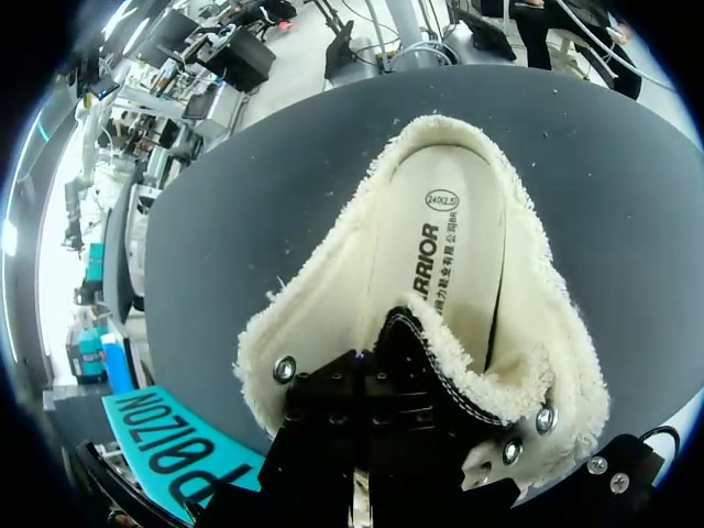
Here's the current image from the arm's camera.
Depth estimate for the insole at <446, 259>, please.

Maybe 10.9 cm.

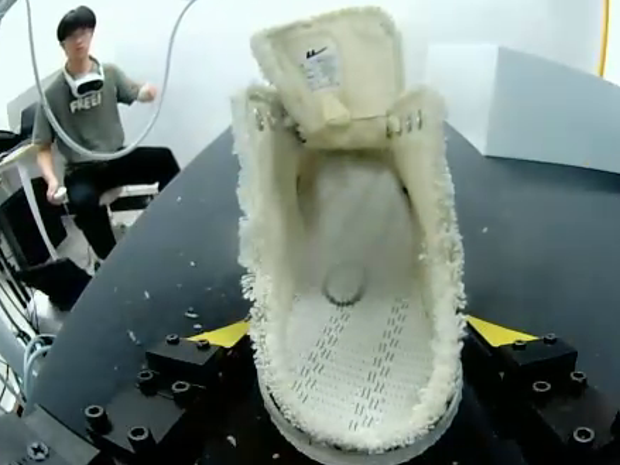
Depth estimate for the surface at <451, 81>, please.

Maybe 41.4 cm.

